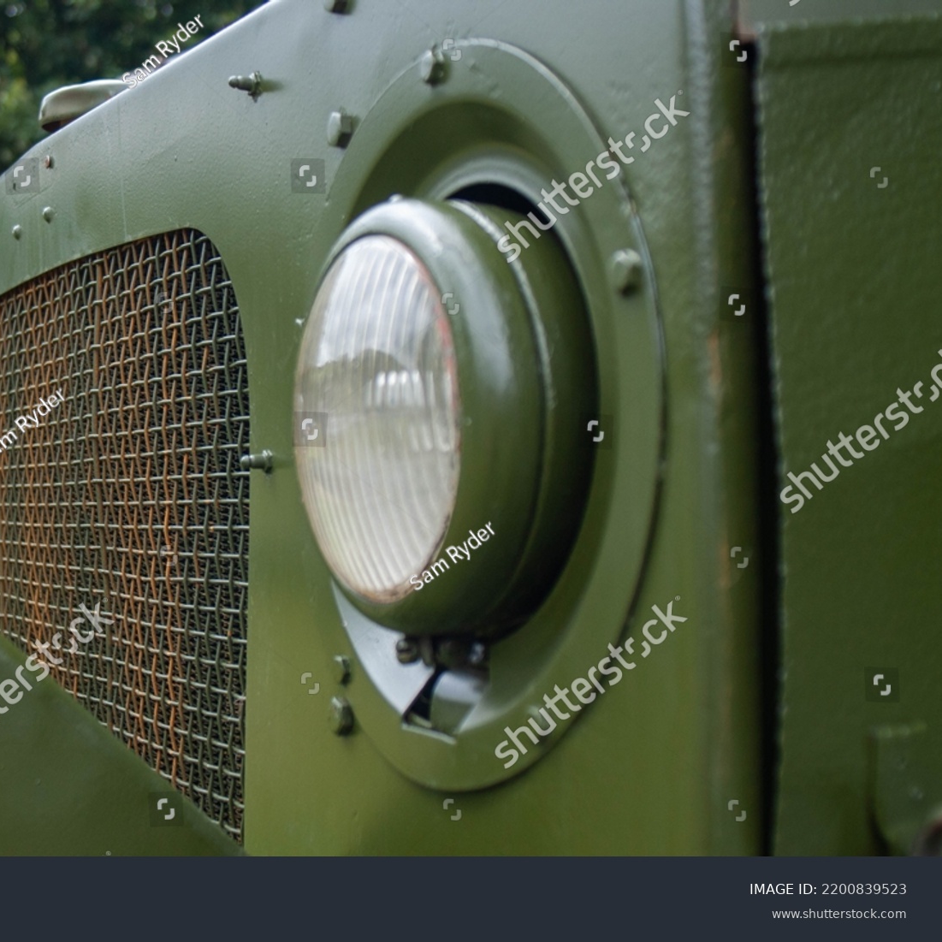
What is the real-world size of the headlamp housing at pixel x=444, y=418 at its longest? ~19cm
depth of the headlamp housing at pixel x=444, y=418 ~89cm
Compute the depth of the rusty mesh screen in camera coordinates. ~130cm
How far is it from the rusty mesh screen at pixel x=112, y=493 over to the headlamp housing at pixel x=444, y=418? ~45cm
